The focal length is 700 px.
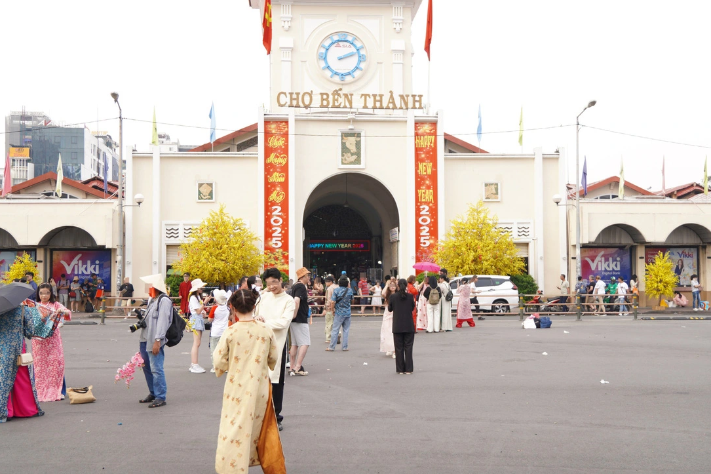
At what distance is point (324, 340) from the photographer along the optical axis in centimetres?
1822

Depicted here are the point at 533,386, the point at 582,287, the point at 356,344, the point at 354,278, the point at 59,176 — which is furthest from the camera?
the point at 354,278

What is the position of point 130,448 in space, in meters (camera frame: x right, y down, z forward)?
(-2.20, 2.06, 6.86)

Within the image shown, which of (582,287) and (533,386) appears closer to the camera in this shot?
(533,386)

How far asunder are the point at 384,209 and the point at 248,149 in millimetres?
8027

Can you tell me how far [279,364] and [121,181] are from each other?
950 inches

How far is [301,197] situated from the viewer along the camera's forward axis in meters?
33.4

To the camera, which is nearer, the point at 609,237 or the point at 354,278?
the point at 609,237

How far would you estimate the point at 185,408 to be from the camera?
350 inches

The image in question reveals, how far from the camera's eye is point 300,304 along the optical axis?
10.9 m

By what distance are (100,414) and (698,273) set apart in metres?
33.8

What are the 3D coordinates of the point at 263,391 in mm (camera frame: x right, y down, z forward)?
(-766, 1278, 5815)

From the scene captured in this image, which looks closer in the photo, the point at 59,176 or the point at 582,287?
the point at 582,287

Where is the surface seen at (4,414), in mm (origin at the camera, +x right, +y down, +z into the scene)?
(-4097, 2072, 8210)

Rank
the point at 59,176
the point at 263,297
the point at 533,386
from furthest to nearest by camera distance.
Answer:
the point at 59,176 > the point at 533,386 > the point at 263,297

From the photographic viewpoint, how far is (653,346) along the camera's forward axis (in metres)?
15.9

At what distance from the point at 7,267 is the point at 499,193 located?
2372 centimetres

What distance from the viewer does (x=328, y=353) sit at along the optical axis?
15275 millimetres

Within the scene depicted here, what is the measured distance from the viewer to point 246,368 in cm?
579

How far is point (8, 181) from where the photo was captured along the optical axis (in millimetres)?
37182

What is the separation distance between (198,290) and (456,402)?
19.6 ft

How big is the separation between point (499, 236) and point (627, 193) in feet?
49.2

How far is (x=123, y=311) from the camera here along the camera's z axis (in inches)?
1129
